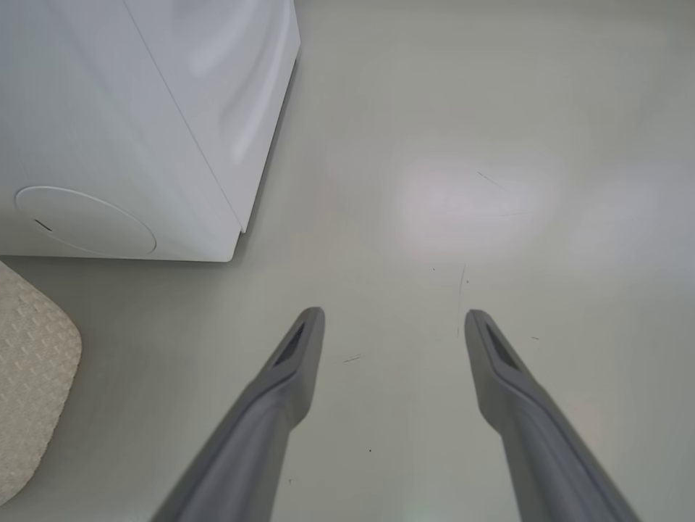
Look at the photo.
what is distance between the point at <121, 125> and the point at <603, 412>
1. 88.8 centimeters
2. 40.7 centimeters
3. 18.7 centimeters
2. 40.7 centimeters

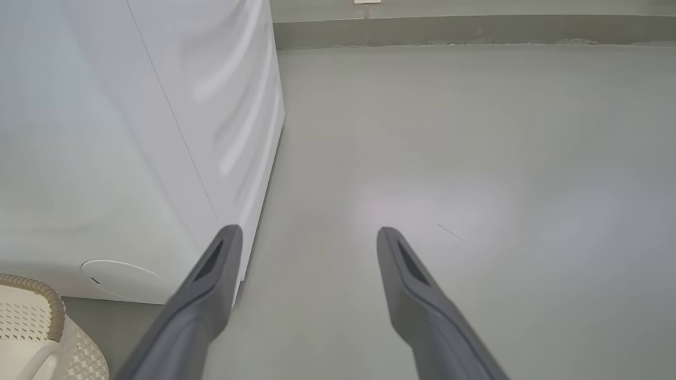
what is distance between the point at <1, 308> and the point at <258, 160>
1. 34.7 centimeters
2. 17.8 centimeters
1. 34.7 centimeters

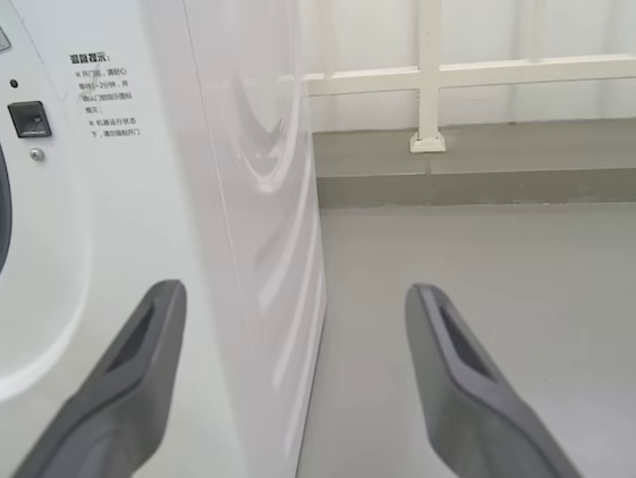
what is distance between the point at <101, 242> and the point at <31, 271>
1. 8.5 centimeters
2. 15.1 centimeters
1. 8.5 centimeters

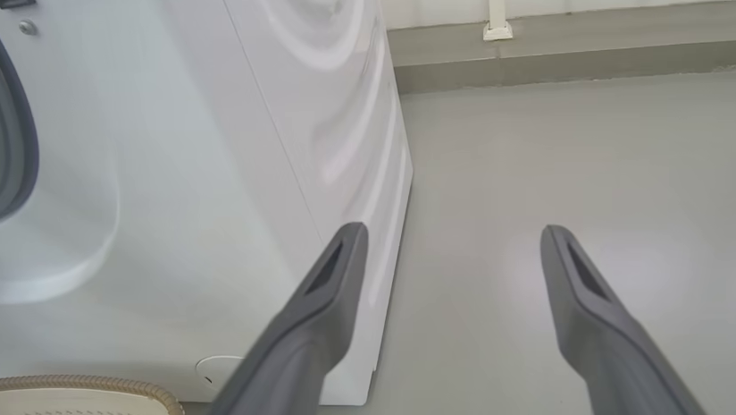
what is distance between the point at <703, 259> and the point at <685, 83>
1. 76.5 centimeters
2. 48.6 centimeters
2. 48.6 centimeters

